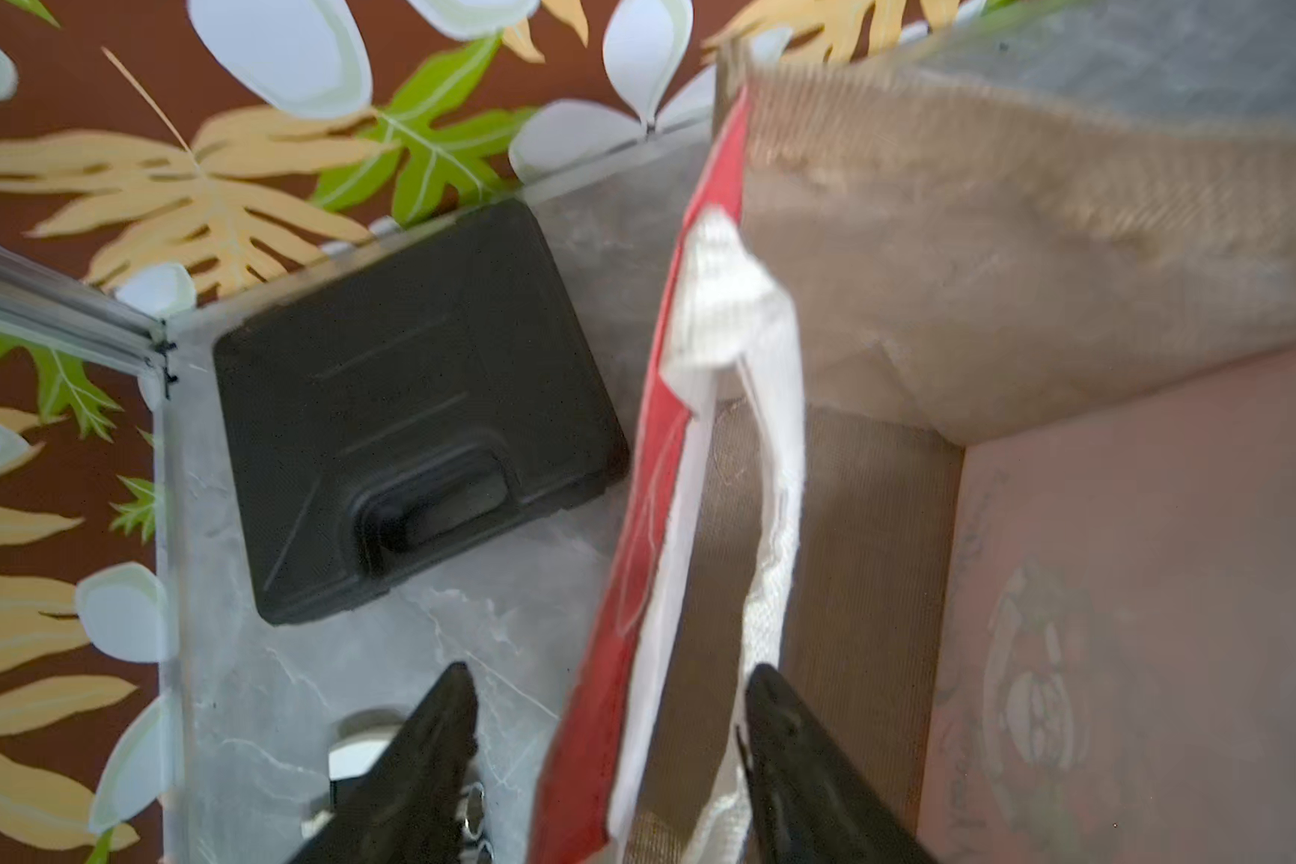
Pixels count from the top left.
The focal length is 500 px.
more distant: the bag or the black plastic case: the black plastic case
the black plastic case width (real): 228mm
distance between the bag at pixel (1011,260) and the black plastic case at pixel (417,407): 282mm
